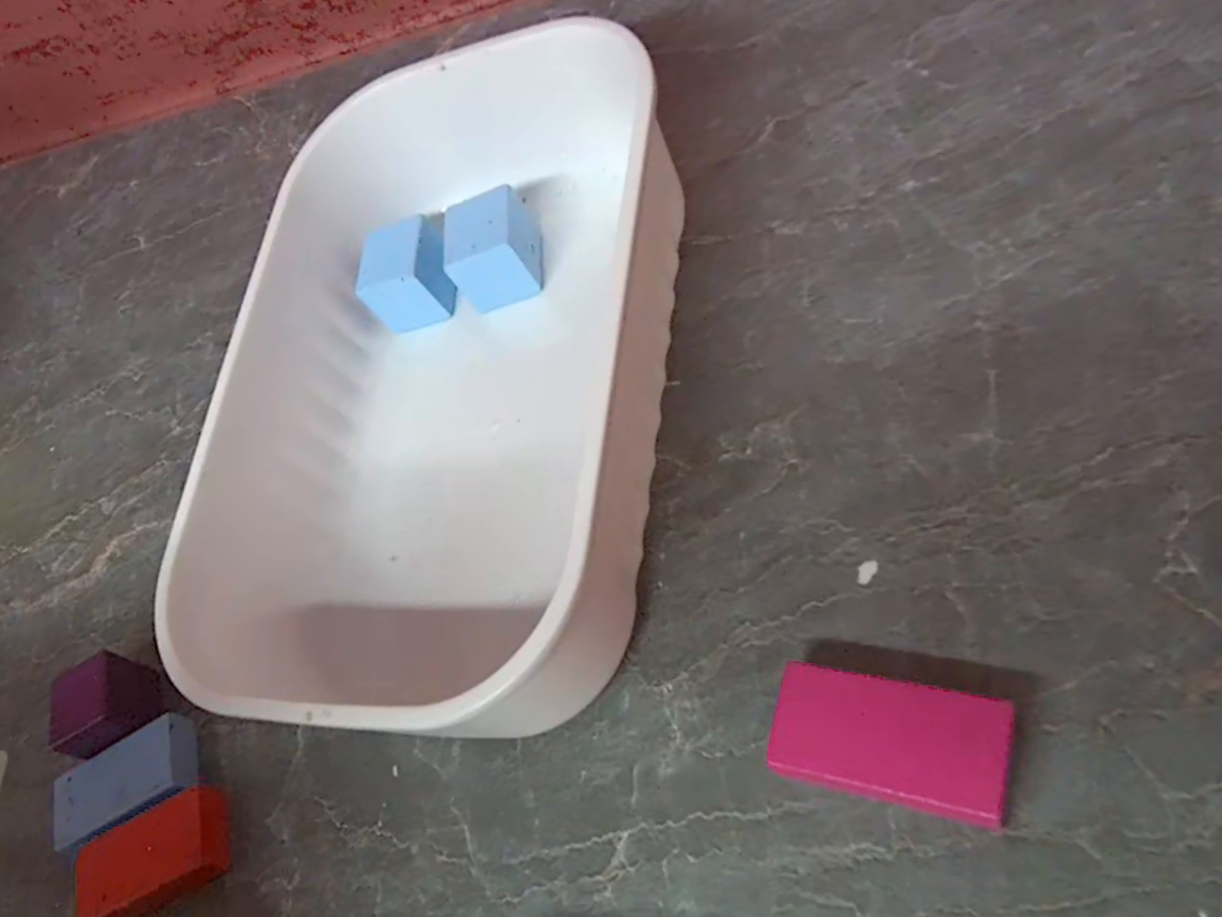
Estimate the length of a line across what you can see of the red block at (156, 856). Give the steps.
True size ≈ 6.5 cm
Endpoints: (78, 897), (229, 819)
Apparent size = √((229 - 78)² + (897 - 819)²) = 170 px
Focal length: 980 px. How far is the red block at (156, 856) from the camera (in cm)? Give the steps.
Depth = focal length · true size / apparent size = 980 · 6.5 / 170 = 37.5 cm
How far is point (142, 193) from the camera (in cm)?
58.4
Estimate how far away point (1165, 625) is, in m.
0.25
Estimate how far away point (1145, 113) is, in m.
0.31
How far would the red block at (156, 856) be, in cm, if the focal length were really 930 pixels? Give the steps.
Depth = focal length · true size / apparent size = 930 · 6.5 / 170 = 35.6 cm
